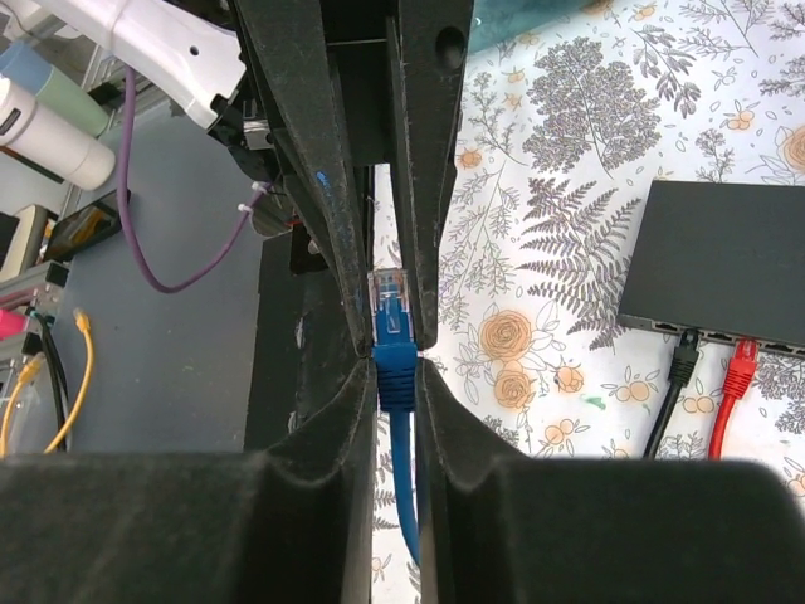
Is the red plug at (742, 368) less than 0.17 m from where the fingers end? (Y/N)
N
